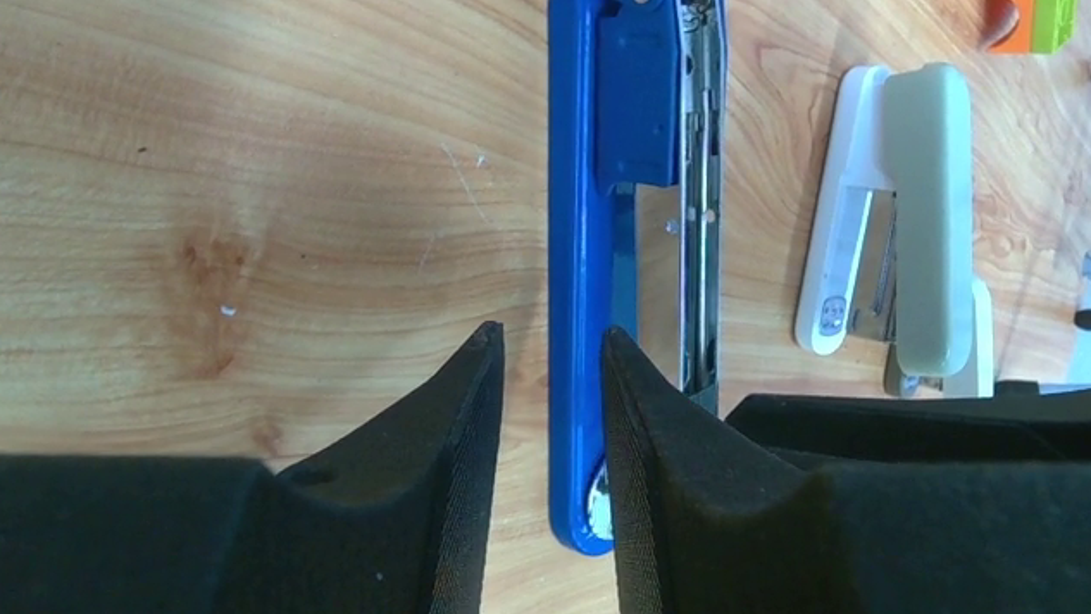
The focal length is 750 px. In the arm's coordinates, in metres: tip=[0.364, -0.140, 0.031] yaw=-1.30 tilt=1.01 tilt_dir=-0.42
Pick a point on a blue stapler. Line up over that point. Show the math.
Blue stapler: at (638, 30)
Spot straight below the gripper: (475, 315)
Offset right in the image ≈ 0.026 m
Offset up in the image ≈ 0.062 m
Image right, in the arm's axes = (cos(yaw), sin(yaw)) = (cos(-1.30), sin(-1.30)) = (0.267, -0.964)
Image up, in the arm's axes = (-sin(yaw), cos(yaw)) = (0.964, 0.267)
Move = offset right * image right + offset up * image up = 0.026 * (0.267, -0.964) + 0.062 * (0.964, 0.267) = (0.067, -0.009) m
New position = tip + move = (0.364, -0.140) + (0.067, -0.009) = (0.431, -0.149) m
Distance to move = sqrt(0.067^2 + (-0.009)^2) = 0.068 m
Lined up already (within 0.02 m)? 0.068 >= 0.02, so no
